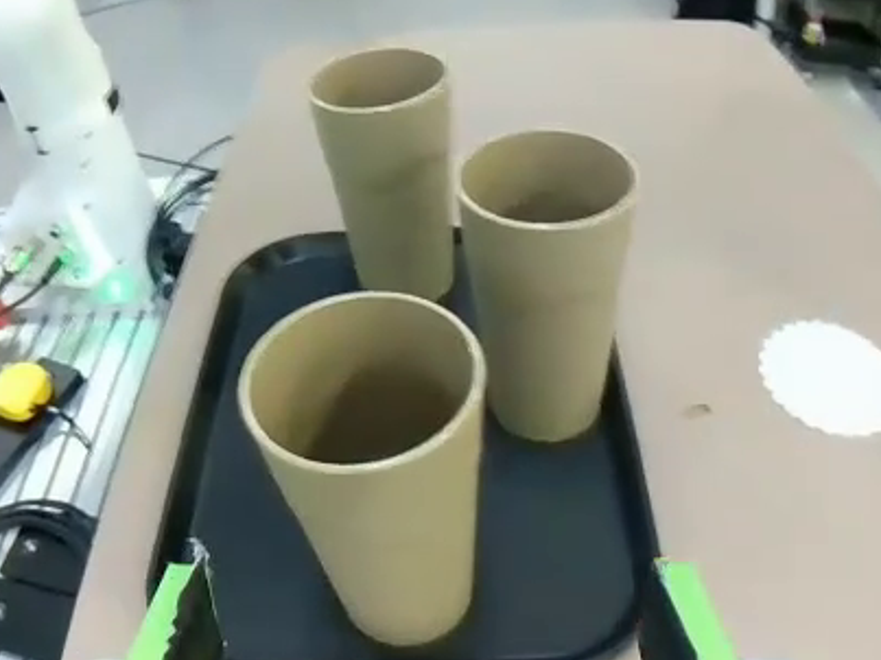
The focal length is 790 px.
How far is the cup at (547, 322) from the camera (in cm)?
43.3
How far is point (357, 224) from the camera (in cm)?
49.6
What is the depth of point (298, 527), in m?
0.42
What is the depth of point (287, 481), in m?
0.27
